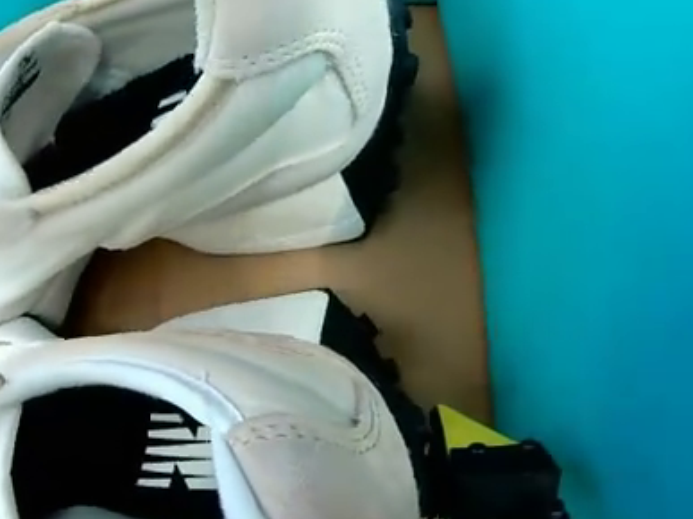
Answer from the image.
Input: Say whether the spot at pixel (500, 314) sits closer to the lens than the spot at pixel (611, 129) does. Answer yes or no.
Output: no
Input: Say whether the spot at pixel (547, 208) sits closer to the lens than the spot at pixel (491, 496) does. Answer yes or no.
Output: no
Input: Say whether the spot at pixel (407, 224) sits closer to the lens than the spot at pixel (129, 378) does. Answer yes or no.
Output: no
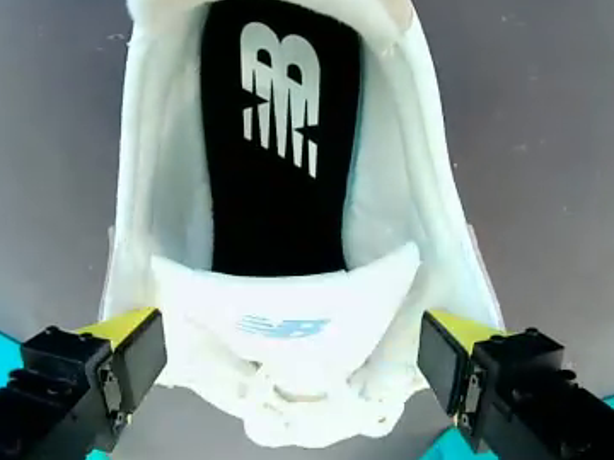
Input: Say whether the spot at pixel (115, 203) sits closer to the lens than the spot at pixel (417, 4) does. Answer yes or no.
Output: no
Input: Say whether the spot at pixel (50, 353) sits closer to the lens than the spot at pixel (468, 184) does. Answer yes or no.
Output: yes
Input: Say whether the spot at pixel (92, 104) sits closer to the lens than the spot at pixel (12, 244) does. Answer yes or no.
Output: yes
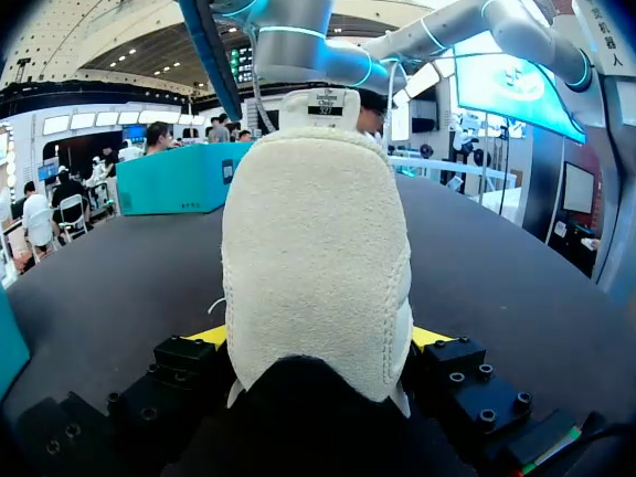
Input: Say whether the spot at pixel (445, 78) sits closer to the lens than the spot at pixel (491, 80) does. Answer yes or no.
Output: no
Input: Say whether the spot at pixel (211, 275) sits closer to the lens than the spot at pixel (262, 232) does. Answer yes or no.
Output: no
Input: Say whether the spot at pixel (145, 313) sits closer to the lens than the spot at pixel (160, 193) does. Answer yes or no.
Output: yes
